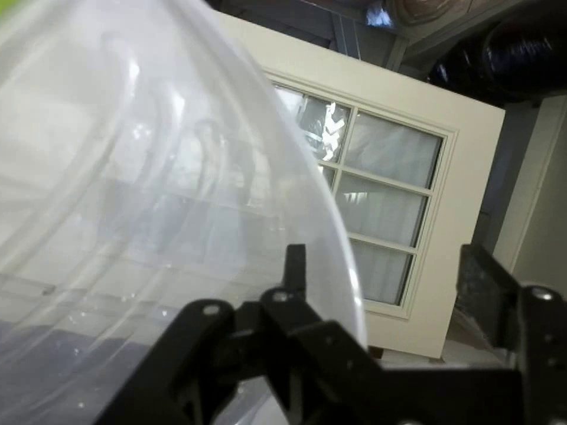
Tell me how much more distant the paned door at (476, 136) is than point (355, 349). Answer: Something like 122 centimetres.
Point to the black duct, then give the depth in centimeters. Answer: (540, 54), 143 centimetres
